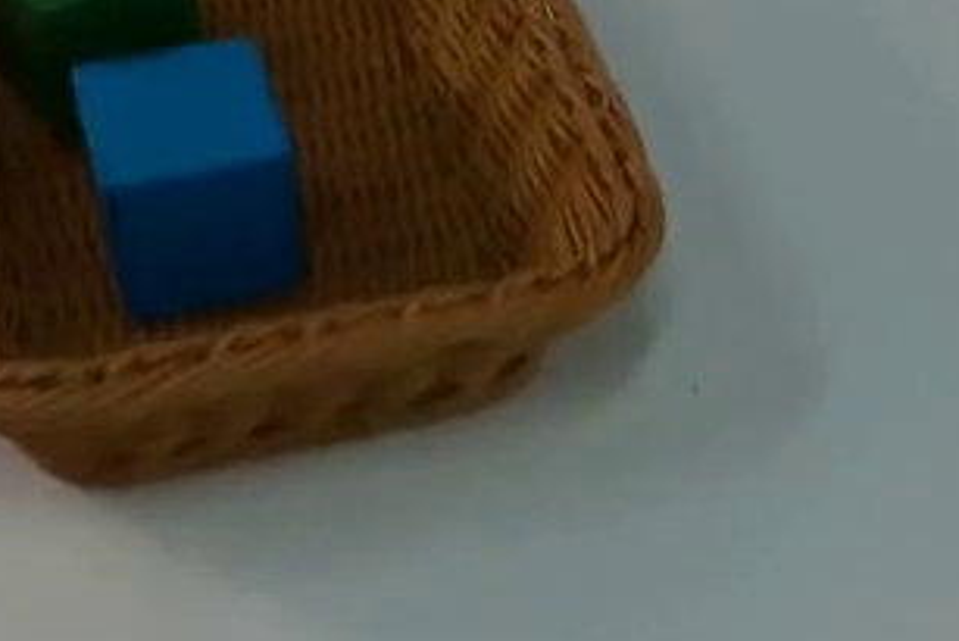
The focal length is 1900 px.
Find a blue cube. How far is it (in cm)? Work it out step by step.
Pixel: (185, 132)
Edges: (169, 52), (223, 309)
Size in the image = √((223 - 169)² + (309 - 52)²) = 263 px
Physical size ≈ 7.1 cm
Distance from the camera = focal length · physical size / size in the image = 1900 · 7.1 / 263 = 51.3 cm
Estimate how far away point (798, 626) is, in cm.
47.2
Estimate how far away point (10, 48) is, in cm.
56.3
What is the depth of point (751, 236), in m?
0.562
